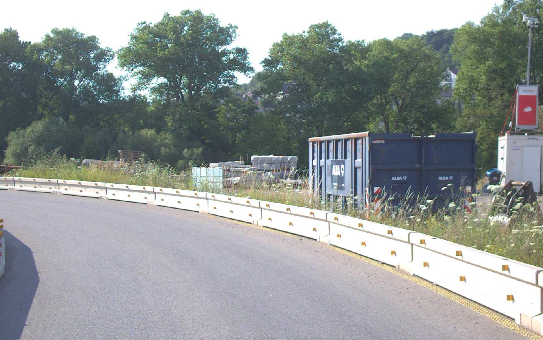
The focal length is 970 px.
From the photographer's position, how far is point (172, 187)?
26.7m

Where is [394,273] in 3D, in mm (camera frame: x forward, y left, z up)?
(12333, -1590, -1347)

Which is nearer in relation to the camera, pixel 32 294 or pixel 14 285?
pixel 32 294

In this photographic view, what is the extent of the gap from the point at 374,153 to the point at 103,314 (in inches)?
528

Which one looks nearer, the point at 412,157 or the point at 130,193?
the point at 412,157

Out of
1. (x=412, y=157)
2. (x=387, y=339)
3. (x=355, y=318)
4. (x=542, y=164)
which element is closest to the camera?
(x=387, y=339)

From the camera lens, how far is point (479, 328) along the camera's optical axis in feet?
28.0

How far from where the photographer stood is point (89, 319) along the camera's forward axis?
29.7 ft

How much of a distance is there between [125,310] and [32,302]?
114 cm

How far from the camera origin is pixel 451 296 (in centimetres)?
1032

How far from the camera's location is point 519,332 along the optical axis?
8.36m

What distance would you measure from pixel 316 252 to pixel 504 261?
5.80 m

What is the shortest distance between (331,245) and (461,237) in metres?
3.82

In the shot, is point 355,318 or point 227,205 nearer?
point 355,318

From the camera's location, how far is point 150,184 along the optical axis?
28.8 metres

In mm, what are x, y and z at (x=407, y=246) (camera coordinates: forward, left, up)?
(12643, -1796, -1036)

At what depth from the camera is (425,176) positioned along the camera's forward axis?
21.8 m

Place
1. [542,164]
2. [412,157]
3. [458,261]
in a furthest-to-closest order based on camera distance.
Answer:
[542,164], [412,157], [458,261]

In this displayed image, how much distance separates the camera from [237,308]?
9589mm

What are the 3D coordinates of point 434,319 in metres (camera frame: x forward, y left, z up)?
(8.89, -1.51, -1.39)

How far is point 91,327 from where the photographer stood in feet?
28.2

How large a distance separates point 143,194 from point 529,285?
21.2 meters

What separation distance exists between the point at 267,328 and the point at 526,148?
3929 centimetres
